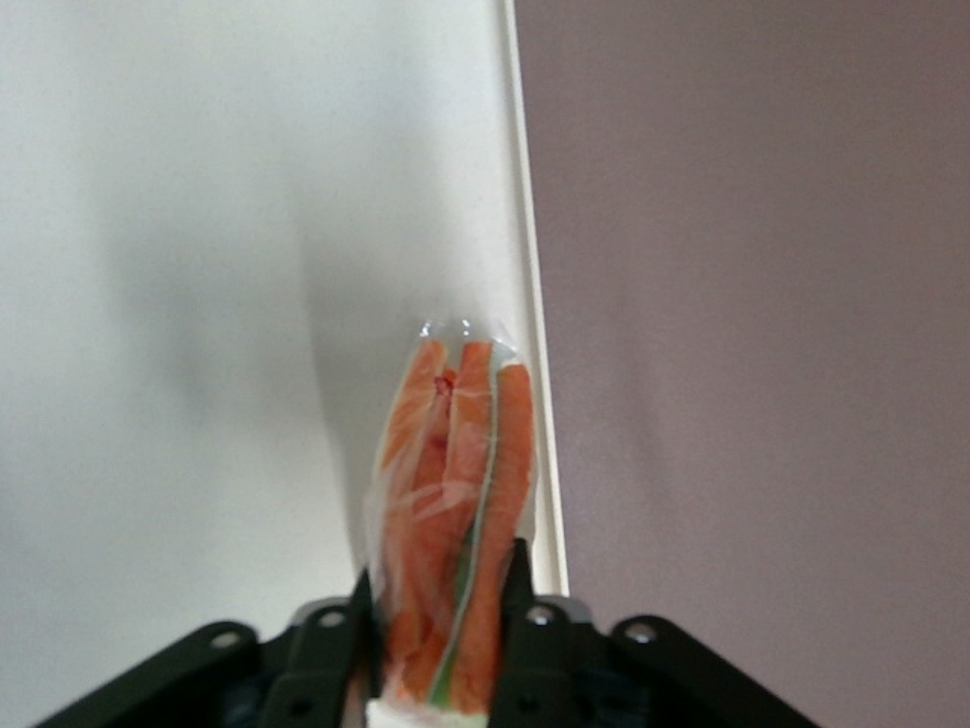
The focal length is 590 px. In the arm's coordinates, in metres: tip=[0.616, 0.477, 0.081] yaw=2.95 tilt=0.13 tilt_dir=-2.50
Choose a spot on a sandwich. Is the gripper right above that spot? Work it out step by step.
Sandwich: at (452, 501)
Going straight down, the gripper lands at: (455, 565)
Offset right in the image: about 0.000 m
Offset up in the image: about 0.020 m
Image right, in the arm's axes = (cos(yaw), sin(yaw)) = (cos(2.95), sin(2.95)) = (-0.982, 0.190)
Image up, in the arm's axes = (-sin(yaw), cos(yaw)) = (-0.190, -0.982)
Move = offset right * image right + offset up * image up = 0.000 * (-0.982, 0.190) + 0.020 * (-0.190, -0.982) = (-0.004, -0.020) m
New position = tip + move = (0.616, 0.477) + (-0.004, -0.020) = (0.612, 0.457) m
Distance to move = sqrt((-0.004)^2 + (-0.020)^2) = 0.02040 m
Lined up (within 0.02 m)? 0.02040 >= 0.02, so no
